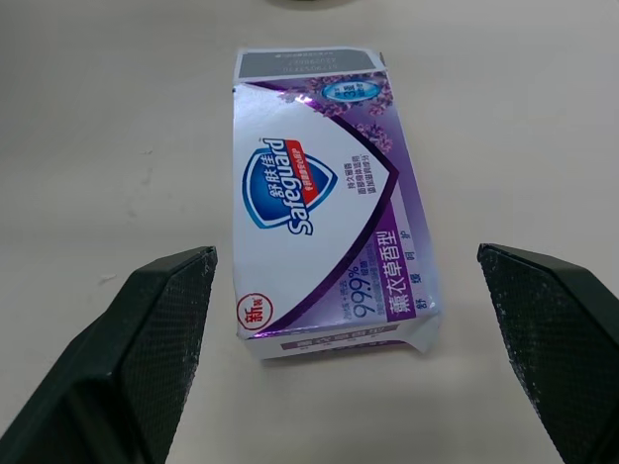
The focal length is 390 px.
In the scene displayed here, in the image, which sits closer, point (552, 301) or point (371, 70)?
point (552, 301)

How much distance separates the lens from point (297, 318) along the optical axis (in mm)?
107

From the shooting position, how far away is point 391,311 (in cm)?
10.6

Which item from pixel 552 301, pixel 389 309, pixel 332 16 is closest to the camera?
pixel 552 301

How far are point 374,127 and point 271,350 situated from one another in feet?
0.273

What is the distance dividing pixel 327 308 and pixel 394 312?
1.9 centimetres

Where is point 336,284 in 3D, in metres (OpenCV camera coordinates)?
(0.008, 0.015, 0.110)

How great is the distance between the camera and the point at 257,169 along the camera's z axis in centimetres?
12.9

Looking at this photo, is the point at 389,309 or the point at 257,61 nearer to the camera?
the point at 389,309

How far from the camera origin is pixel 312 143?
0.134 meters

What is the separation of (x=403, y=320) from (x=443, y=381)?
3.2cm

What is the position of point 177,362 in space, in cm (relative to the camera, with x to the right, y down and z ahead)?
(-2.6, 2.6, 7.6)

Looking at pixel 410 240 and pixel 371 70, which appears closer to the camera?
pixel 410 240

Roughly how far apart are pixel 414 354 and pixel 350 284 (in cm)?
4.0

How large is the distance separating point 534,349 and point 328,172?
7.7cm

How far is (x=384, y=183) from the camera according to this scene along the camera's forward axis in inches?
4.89

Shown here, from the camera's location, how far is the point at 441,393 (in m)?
0.118

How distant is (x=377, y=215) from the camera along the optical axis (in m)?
0.119

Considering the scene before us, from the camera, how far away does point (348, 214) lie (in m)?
0.119

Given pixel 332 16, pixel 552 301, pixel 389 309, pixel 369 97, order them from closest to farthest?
pixel 552 301 → pixel 389 309 → pixel 369 97 → pixel 332 16

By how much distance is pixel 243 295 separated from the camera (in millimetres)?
110

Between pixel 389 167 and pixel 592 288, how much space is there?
72 millimetres

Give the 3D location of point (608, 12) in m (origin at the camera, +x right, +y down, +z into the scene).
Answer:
(0.169, -0.124, 0.214)
